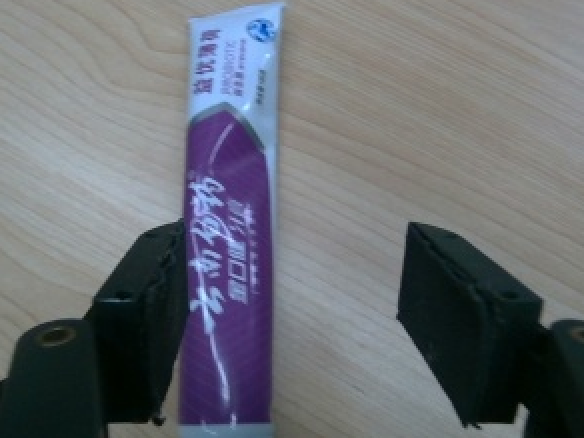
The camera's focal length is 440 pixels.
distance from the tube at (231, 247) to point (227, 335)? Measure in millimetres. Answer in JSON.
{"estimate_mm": 29}
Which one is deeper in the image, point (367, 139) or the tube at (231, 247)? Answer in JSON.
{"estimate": "point (367, 139)"}
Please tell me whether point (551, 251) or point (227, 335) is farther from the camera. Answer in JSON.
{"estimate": "point (551, 251)"}
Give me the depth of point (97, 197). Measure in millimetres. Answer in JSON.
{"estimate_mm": 170}
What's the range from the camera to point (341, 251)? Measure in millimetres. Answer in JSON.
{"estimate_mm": 171}
